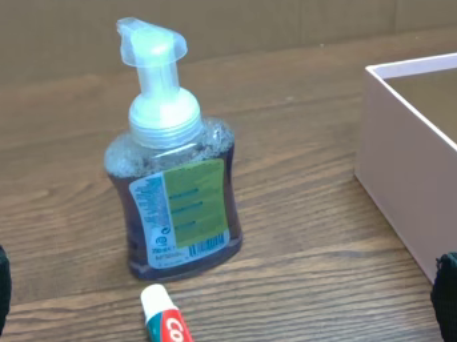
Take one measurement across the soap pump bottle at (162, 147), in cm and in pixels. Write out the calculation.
Real size ~ 7.8 cm
Endpoints: (105, 152), (233, 142)
Size in the image = sqrt((233 - 105)**2 + (152 - 142)**2) = 128 px
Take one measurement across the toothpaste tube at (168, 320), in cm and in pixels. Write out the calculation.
Real size ~ 1.9 cm
Endpoints: (149, 329), (180, 315)
Size in the image = sqrt((180 - 149)**2 + (329 - 315)**2) = 34 px
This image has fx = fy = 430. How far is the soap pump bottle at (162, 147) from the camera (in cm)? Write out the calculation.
Depth = focal length * real size / size in the image = 430 * 7.8 / 128 = 26.2 cm
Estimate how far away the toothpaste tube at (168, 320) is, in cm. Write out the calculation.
Depth = focal length * real size / size in the image = 430 * 1.9 / 34 = 24.0 cm
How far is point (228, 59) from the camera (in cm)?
61.9
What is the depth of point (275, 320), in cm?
26.7
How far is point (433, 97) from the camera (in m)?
0.351
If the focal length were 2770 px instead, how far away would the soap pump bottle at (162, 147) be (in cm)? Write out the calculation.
Depth = focal length * real size / size in the image = 2770 * 7.8 / 128 = 168.8 cm
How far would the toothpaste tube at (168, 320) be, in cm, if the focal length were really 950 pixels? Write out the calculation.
Depth = focal length * real size / size in the image = 950 * 1.9 / 34 = 53.1 cm
